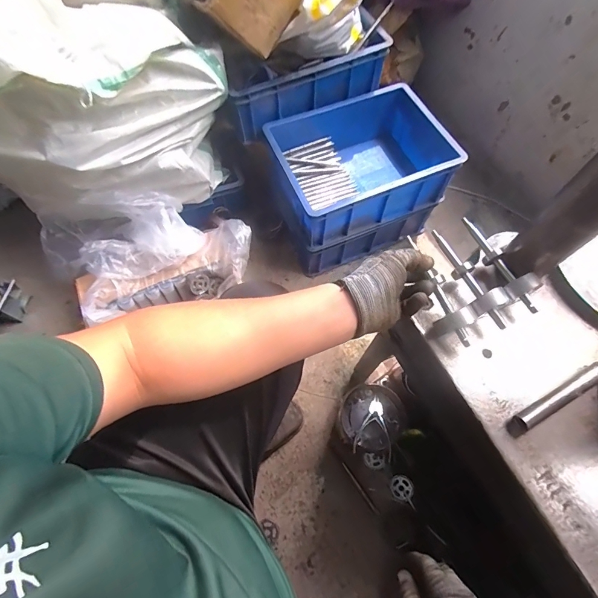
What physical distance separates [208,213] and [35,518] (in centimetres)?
89.2

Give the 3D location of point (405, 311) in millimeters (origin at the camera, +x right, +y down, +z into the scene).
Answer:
(137, 16, 475)

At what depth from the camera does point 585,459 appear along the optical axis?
17.26 inches

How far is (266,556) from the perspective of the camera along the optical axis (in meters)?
0.408

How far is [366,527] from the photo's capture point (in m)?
0.774

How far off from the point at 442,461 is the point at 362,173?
733 mm

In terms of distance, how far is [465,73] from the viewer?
3.681 feet

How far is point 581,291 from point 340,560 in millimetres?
670

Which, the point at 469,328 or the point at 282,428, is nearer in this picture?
the point at 469,328

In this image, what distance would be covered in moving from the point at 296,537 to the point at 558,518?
0.530 metres

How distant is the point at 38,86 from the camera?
0.607 meters

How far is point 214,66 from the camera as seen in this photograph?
2.371ft

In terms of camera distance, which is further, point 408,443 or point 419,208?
point 419,208

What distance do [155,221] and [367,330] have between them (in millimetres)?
626

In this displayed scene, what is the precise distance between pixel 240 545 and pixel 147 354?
0.212 m

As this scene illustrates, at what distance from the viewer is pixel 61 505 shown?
0.239 meters

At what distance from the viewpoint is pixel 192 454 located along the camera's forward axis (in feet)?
1.453

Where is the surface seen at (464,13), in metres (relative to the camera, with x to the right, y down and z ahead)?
(0.464, -0.798, 1.031)

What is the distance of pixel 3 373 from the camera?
25.1 cm

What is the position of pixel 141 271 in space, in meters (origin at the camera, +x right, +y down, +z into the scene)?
(-0.378, -0.066, 0.881)

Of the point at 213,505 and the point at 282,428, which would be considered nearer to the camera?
the point at 213,505

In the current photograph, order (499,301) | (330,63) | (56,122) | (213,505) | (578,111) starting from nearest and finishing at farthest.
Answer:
(213,505) < (499,301) < (56,122) < (330,63) < (578,111)

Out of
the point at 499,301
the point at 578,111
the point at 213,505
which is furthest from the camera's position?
the point at 578,111
